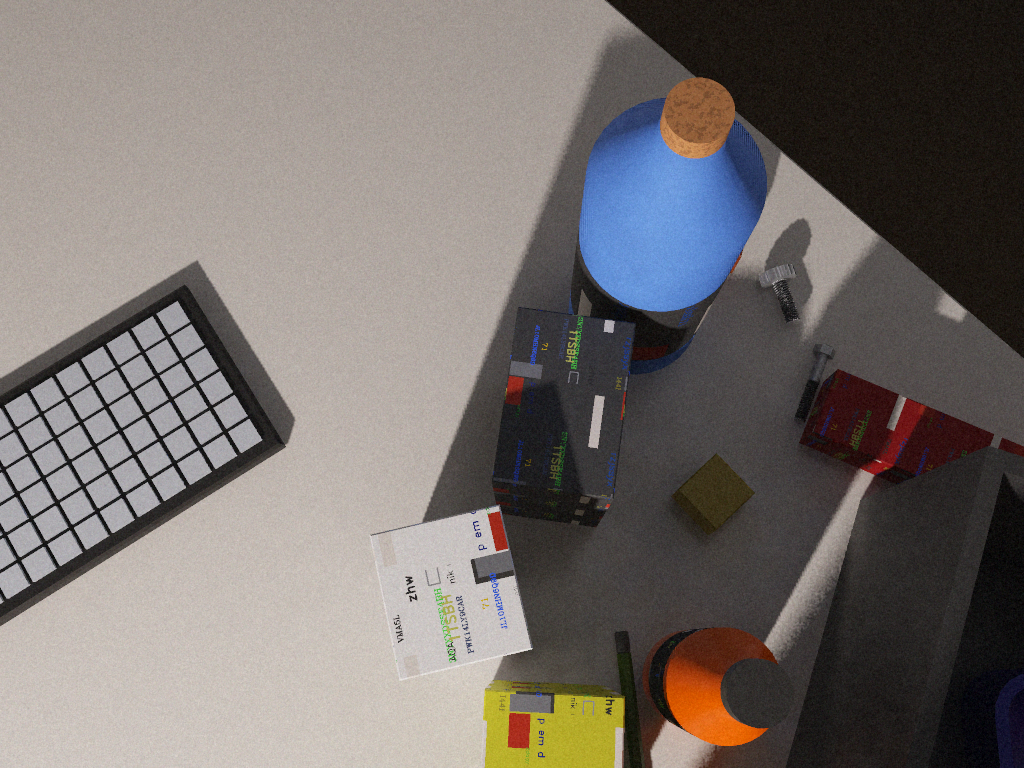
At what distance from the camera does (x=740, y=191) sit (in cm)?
55.0

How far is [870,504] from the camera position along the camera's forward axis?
2.452ft

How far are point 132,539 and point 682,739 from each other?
372mm

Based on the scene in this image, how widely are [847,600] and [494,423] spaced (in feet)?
0.817

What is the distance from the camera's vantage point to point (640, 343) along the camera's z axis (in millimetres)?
715

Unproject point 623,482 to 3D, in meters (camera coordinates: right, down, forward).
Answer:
(0.073, 0.065, 0.781)

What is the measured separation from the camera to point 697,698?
0.590 m

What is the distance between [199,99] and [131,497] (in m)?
0.285

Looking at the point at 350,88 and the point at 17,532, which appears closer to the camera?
the point at 17,532

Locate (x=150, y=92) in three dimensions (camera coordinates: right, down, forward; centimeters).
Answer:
(-25.6, -20.6, 84.4)

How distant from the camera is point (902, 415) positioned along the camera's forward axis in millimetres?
748

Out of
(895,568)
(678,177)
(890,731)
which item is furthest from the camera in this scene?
(895,568)

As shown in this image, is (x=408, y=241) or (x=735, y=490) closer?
(x=735, y=490)

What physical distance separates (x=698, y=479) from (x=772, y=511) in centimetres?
6.5

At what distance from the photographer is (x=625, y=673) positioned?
29.43 inches

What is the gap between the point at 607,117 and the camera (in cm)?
83.6

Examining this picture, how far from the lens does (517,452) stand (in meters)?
0.629
